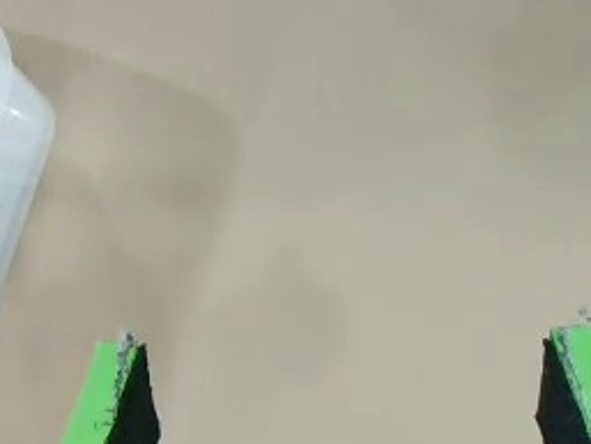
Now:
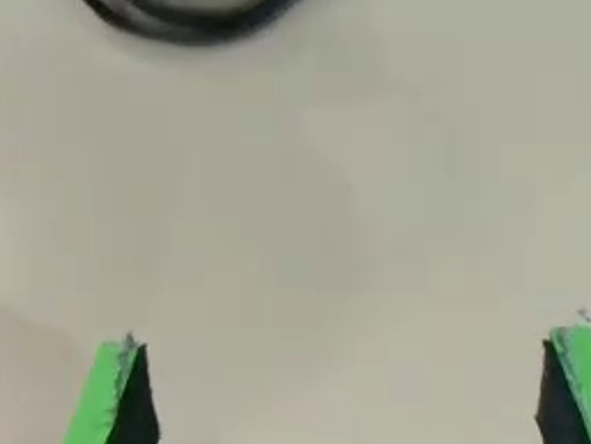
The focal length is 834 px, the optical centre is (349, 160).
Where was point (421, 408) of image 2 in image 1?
[507, 117]
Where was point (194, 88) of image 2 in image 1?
out of view
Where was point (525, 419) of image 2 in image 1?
out of view
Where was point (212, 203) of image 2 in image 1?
out of view
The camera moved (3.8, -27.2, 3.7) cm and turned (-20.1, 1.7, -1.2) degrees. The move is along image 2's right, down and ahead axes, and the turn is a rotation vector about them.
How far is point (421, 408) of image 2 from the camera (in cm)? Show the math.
Match in image 1: (507, 117)
Lens distortion: too large to triangulate
Depth ≈ 35.2 cm
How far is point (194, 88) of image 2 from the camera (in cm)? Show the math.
Match in image 1: out of view, so can't triangulate
Depth ≈ 34.1 cm
